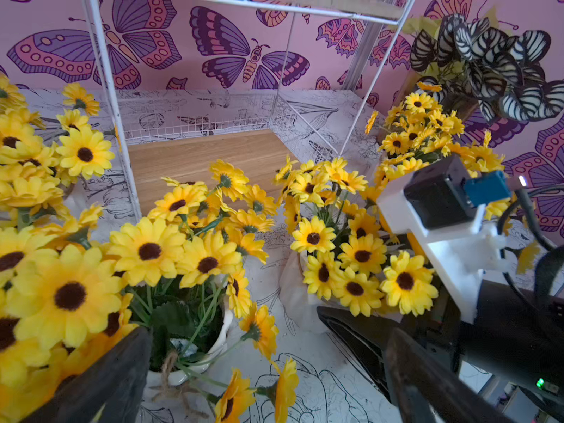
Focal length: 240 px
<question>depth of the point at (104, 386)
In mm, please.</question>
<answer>About 63 millimeters.</answer>
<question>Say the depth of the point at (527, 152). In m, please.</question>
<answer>Close to 0.539 meters.</answer>
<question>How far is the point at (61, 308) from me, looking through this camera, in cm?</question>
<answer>Maybe 9.6 centimeters.</answer>
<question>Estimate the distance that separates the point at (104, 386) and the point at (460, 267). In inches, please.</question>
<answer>Best guess: 7.5 inches.</answer>
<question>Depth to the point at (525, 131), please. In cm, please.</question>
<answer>Estimated at 53.5 centimeters.</answer>
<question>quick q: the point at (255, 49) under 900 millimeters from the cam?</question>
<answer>Yes.</answer>
